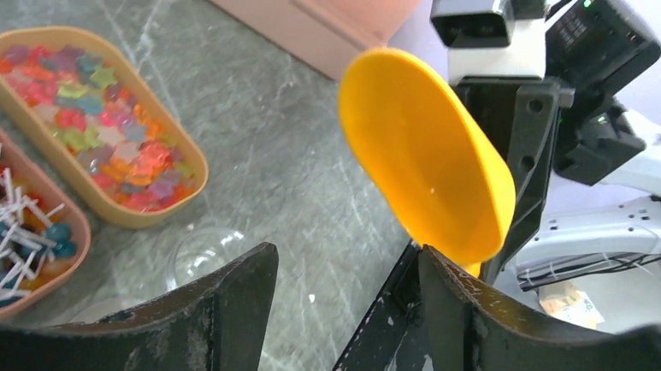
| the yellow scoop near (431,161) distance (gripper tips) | 0.050 m. |
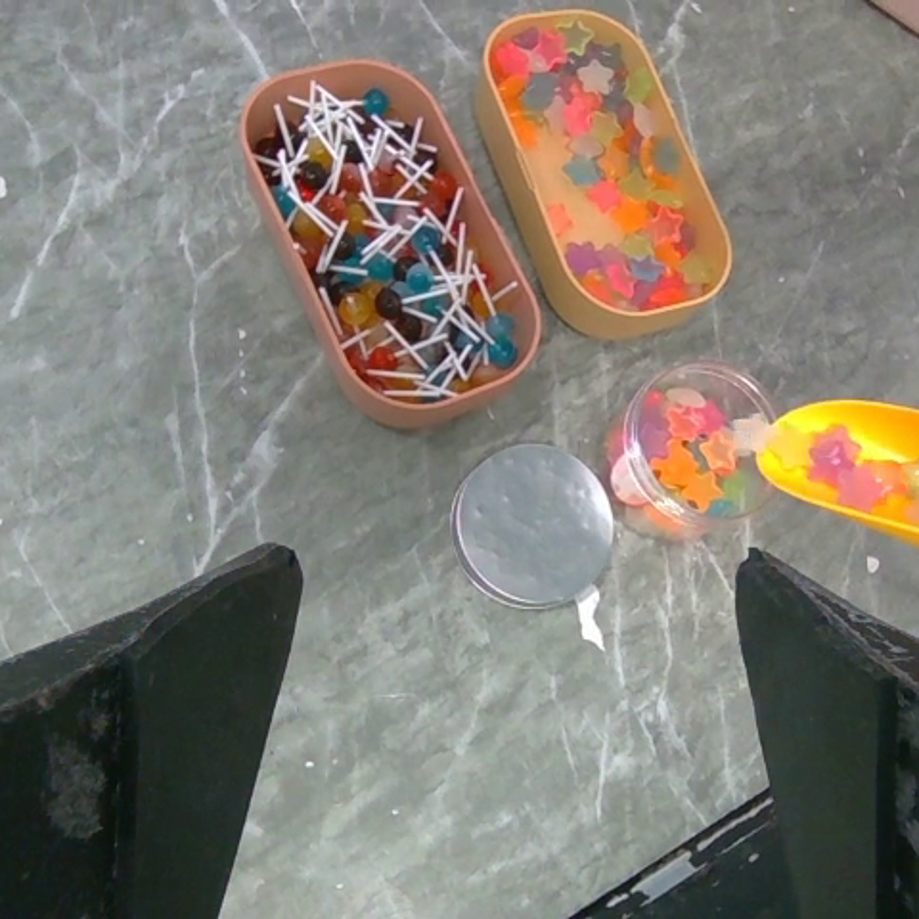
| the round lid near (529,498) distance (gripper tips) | 0.274 m. |
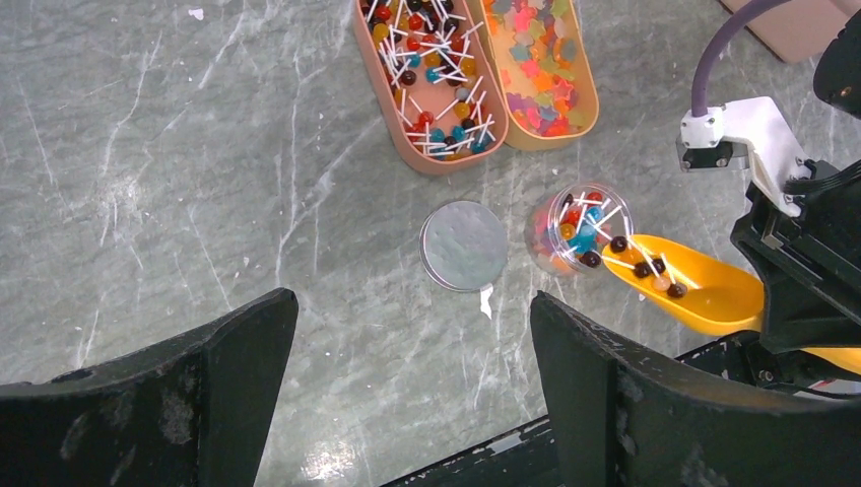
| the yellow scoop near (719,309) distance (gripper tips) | 0.294 m. |
